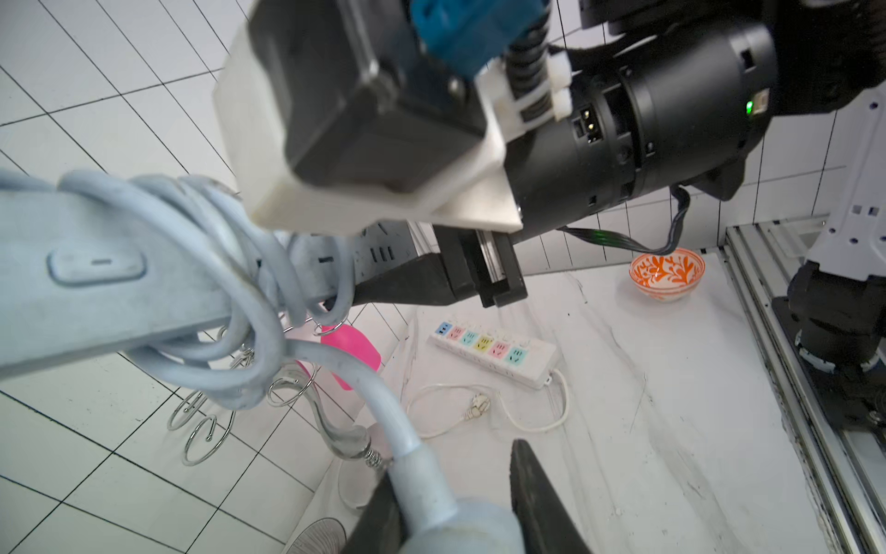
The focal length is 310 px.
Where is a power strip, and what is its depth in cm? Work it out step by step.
Position in the image: (518, 356)
Edge pixels: (487, 368), (501, 329)
Size in the image = sqrt((501 - 487)^2 + (368 - 329)^2) = 41 px
True size ≈ 8.1 cm
Depth = focal length * true size / size in the image = 310 * 8.1 / 41 = 61.2 cm
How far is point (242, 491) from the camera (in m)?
0.488
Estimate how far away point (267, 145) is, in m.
0.056
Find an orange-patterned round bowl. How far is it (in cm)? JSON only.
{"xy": [666, 278], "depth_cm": 58.0}
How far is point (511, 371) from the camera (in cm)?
55.1
